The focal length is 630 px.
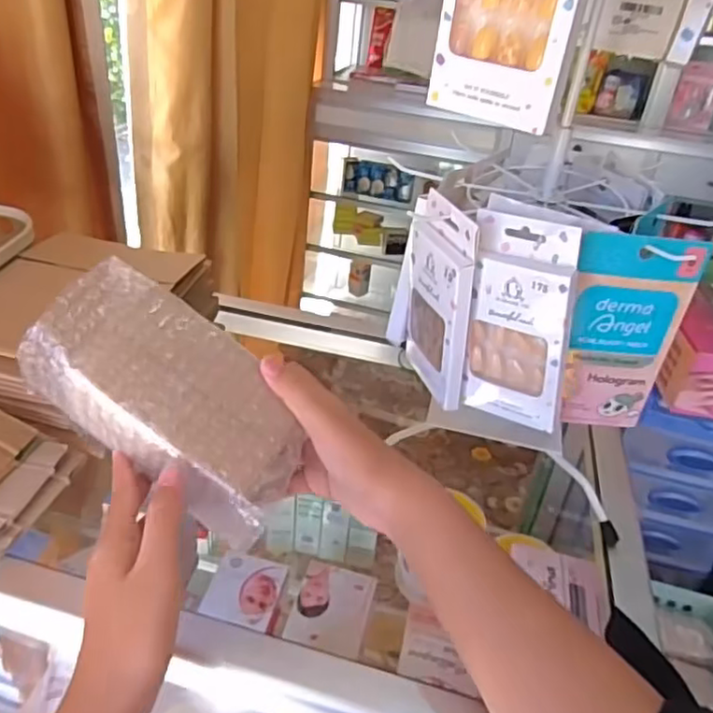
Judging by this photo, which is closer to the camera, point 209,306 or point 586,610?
point 586,610

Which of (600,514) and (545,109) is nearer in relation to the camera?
(545,109)

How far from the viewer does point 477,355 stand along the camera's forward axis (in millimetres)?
444

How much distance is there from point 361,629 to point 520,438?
0.793ft

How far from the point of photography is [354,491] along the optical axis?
0.399m

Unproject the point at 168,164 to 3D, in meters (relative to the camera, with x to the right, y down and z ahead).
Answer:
(-0.372, -0.380, 1.203)

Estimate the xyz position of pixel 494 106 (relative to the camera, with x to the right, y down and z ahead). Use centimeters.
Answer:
(6.9, -12.6, 31.2)

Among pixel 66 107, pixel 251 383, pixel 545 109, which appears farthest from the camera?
pixel 66 107

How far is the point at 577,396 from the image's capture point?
449 millimetres

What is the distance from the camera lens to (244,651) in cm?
40.3

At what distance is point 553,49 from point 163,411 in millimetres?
284

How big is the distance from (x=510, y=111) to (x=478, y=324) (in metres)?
0.159

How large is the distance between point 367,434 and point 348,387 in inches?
67.94

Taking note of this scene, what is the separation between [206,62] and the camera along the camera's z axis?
112.3cm

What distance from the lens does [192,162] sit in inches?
48.20

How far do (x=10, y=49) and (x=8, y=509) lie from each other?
64.7 cm

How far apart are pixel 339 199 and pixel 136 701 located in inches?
70.56

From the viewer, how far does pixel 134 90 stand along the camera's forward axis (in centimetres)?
113.7

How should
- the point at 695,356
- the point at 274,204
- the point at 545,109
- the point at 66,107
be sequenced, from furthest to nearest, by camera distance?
the point at 274,204 → the point at 66,107 → the point at 695,356 → the point at 545,109

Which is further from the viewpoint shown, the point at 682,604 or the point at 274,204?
the point at 274,204

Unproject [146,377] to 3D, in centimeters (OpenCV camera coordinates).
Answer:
(-12.9, 1.2, 38.1)

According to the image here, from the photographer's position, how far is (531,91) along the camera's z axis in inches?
11.66

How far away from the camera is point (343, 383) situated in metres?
2.137
